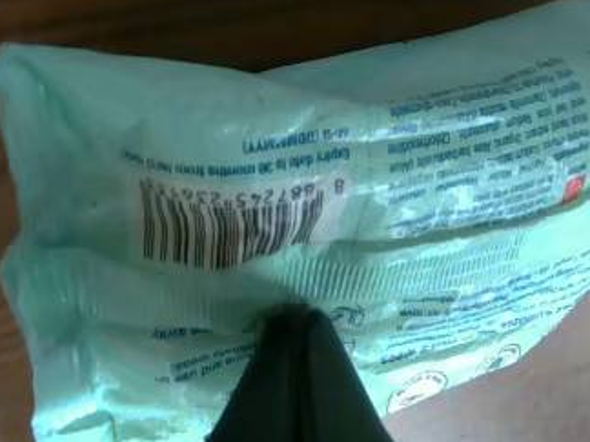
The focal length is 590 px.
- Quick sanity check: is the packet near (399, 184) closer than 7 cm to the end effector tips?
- yes
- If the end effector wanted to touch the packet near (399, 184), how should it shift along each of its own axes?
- 1.6 cm to the right / 2.6 cm up / 0.7 cm forward
